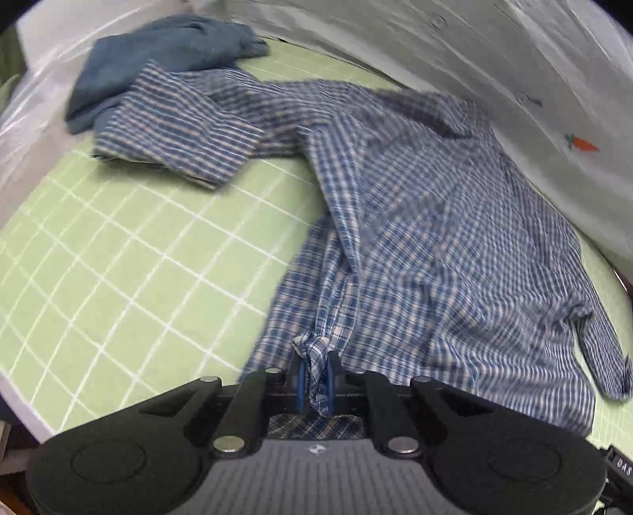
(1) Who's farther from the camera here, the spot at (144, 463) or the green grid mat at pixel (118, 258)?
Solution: The green grid mat at pixel (118, 258)
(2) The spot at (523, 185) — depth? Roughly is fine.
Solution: Roughly 37 cm
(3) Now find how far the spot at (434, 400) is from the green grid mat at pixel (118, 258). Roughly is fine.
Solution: Roughly 25 cm
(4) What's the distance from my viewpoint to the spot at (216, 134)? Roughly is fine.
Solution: Roughly 26 cm
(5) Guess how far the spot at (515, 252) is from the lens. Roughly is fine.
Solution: Roughly 32 cm
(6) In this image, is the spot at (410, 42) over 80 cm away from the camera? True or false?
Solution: False
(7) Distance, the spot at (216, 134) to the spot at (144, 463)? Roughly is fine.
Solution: Roughly 29 cm
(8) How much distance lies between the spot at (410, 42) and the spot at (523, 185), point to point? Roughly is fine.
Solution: Roughly 31 cm
